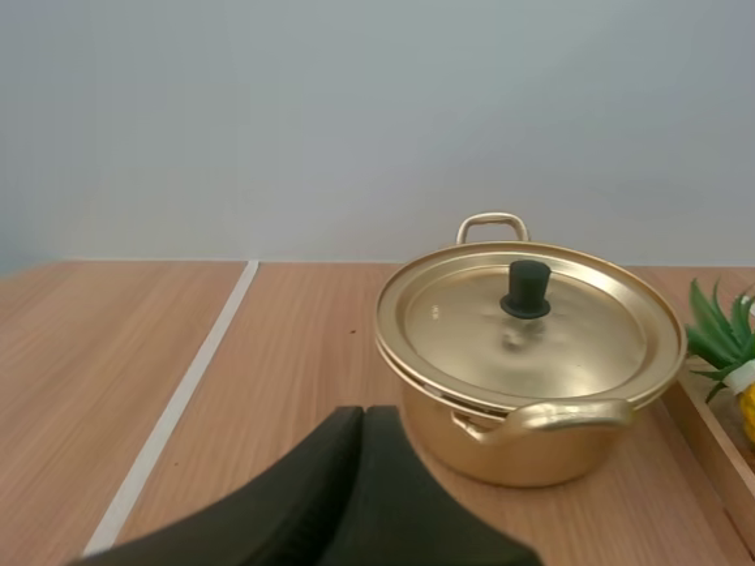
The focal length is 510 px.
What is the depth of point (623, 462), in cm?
29.5
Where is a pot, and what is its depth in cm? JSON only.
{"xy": [528, 348], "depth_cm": 26.2}
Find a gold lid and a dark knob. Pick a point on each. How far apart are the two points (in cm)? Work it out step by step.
Gold lid: pixel (606, 339), depth ≈ 27.2 cm
Dark knob: pixel (526, 303), depth ≈ 27.9 cm
Gap in the image plane ≈ 4.7 cm
Depth gap = 27.9 - 27.2 = 0.7 cm
Total distance = √(gap in the image plane² + depth gap²) = √(4.7² + 0.7²) = 4.8 cm
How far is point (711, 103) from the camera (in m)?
0.42
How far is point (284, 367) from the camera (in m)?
0.36
